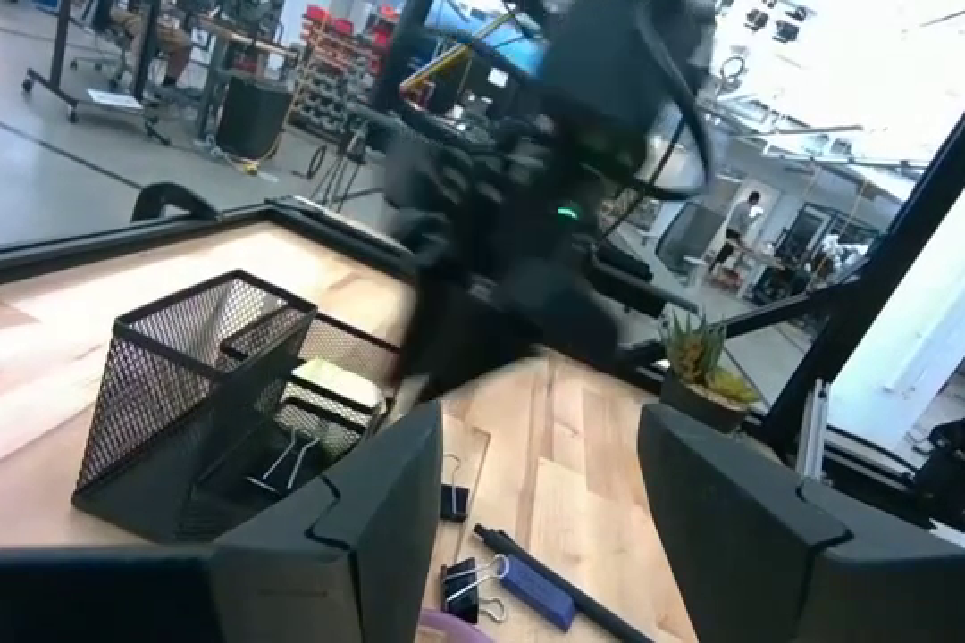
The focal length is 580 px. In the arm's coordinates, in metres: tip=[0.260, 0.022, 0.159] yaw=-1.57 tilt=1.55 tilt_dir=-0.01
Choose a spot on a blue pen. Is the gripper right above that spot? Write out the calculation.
Blue pen: at (529, 576)
Going straight down, the gripper lands: below the image
Offset right in the image ≈ 0.086 m
Offset up in the image ≈ 0.161 m
Image right, in the arm's axes = (cos(yaw), sin(yaw)) = (cos(-1.57), sin(-1.57)) = (0.001, -1.000)
Image up, in the arm's axes = (-sin(yaw), cos(yaw)) = (1.000, 0.001)
Move = offset right · image right + offset up · image up = 0.086 · (0.001, -1.000) + 0.161 · (1.000, 0.001) = (0.161, -0.086) m
New position = tip + move = (0.260, 0.022) + (0.161, -0.086) = (0.421, -0.064) m
Distance to move = √(0.161² + (-0.086)²) = 0.183 m
Lined up (within 0.02 m)? 0.183 ≥ 0.02, so no
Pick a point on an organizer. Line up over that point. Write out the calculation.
Organizer: at (208, 402)
Going straight down, the gripper lands: below the image
Offset right in the image ≈ -0.101 m
Offset up in the image ≈ 0.137 m
Image right, in the arm's axes = (cos(yaw), sin(yaw)) = (cos(-1.57), sin(-1.57)) = (0.001, -1.000)
Image up, in the arm's axes = (-sin(yaw), cos(yaw)) = (1.000, 0.001)
Move = offset right · image right + offset up · image up = -0.101 · (0.001, -1.000) + 0.137 · (1.000, 0.001) = (0.137, 0.101) m
New position = tip + move = (0.260, 0.022) + (0.137, 0.101) = (0.397, 0.123) m
Distance to move = √(0.137² + 0.101²) = 0.170 m
Already lined up (within 0.02 m)? 0.170 ≥ 0.02, so no
